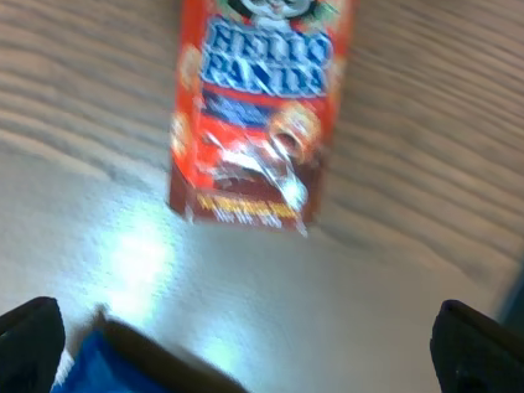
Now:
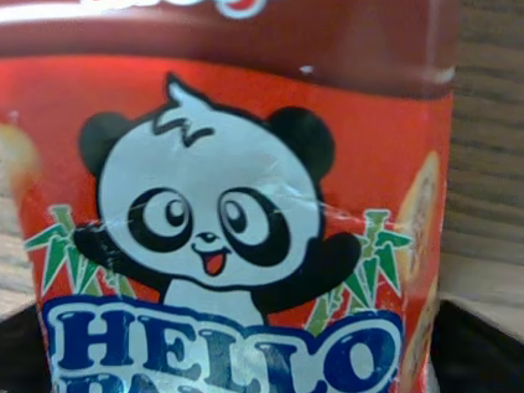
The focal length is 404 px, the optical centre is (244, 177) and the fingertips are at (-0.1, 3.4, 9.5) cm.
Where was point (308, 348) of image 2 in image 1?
[305, 42]
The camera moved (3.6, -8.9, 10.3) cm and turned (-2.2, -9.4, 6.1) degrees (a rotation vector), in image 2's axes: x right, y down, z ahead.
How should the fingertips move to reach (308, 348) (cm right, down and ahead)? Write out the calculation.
Same point in image 1: (305, 42)
Lens distortion: small
With the camera's turn undone = (305, 42) rotated by (2.2, 9.4, -6.1) degrees = (360, 9)
Shift in y = 9 − 348 = -339 px
Pixels from centre = 9 − 177 = -168 px
Depth = (focal length × move down − pixels from centre × move ahead) / shift = (404 × (-8.9) − (-168) × 10.3) / (-339) = (-3595.6 − (-1730.4)) / (-339) = -1865.2 / (-339) = 5.5 cm
Right of the camera = (x − centre x) × depth / focal length = (308 − 244) × 5.5 / 404 = 0.9 cm
Down from the camera = (y − centre y) × depth / focal length = (348 − 177) × 5.5 / 404 = 2.3 cm
Offset = (right, down, depth) − fingertips = (0.9, 2.3, 5.5) − (-0.1, 3.4, 9.5) = (1.0, -1.1, -4.0) cm
Would the fingertips close on that exact spot? no
